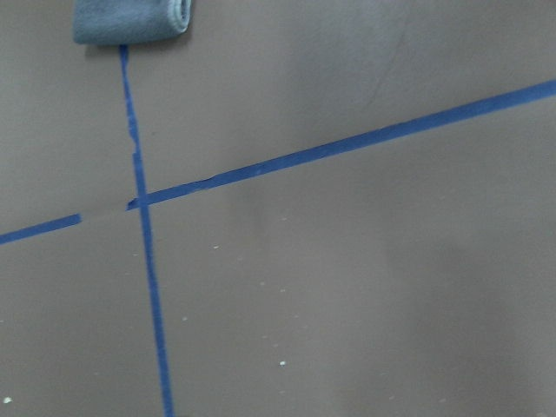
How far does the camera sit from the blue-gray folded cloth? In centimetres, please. 36.8 centimeters
